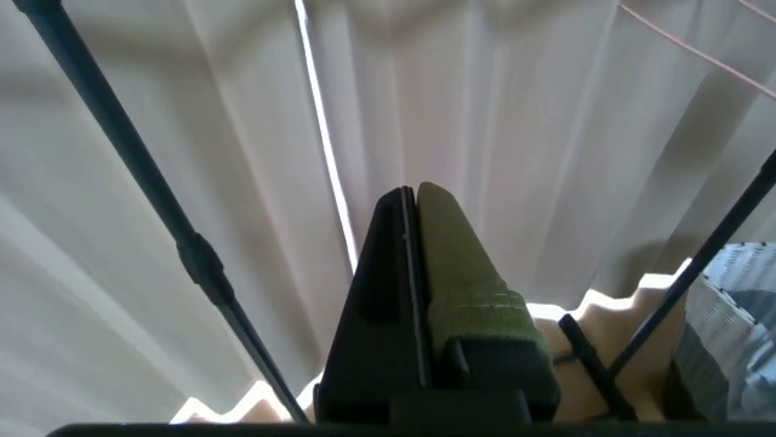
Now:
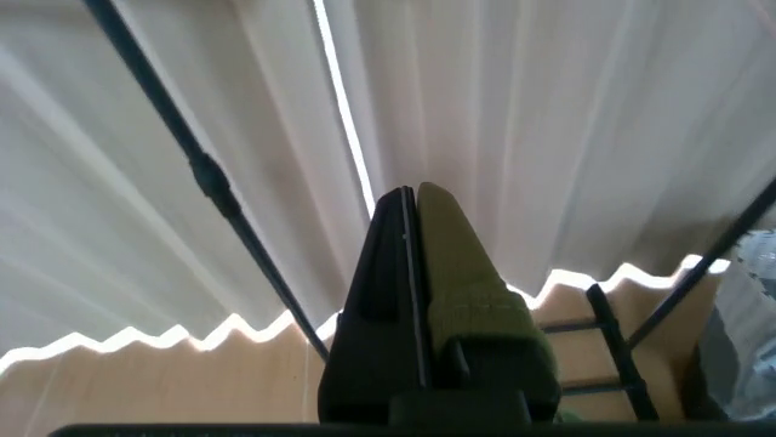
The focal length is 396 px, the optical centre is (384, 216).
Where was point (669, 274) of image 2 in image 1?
[629, 295]
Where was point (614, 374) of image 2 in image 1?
[601, 404]
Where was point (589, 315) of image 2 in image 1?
[566, 346]
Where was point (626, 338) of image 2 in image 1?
[607, 365]
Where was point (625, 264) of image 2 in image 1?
[590, 290]
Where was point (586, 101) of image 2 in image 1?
[561, 143]
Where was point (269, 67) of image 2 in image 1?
[247, 128]
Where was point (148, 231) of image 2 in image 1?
[90, 319]
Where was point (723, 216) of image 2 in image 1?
[672, 236]
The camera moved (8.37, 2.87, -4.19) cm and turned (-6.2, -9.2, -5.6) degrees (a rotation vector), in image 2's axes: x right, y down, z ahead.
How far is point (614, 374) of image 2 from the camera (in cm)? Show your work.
In image 1: (601, 404)
Lens distortion: small
With the camera's turn undone = (601, 404) rotated by (6.2, 9.2, 5.6) degrees = (659, 394)
Shift in x = 659 - 614 = 45 px
Pixels from centre = 659 - 384 = 275 px
Depth = (focal length * move right - pixels from centre * move ahead) / shift = (396 * 8.37 - 275 * (-4.19)) / 45 = (3314.52 - (-1152.25)) / 45 = 4466.77 / 45 = 99.3 cm
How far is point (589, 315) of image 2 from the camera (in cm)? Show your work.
In image 1: (566, 346)
Lens distortion: small
With the camera's turn undone = (566, 346) rotated by (6.2, 9.2, 5.6) degrees = (629, 330)
Shift in x = 629 - 589 = 40 px
Pixels from centre = 629 - 384 = 245 px
Depth = (focal length * move right - pixels from centre * move ahead) / shift = (396 * 8.37 - 245 * (-4.19)) / 40 = (3314.52 - (-1026.55)) / 40 = 4341.07 / 40 = 108.5 cm
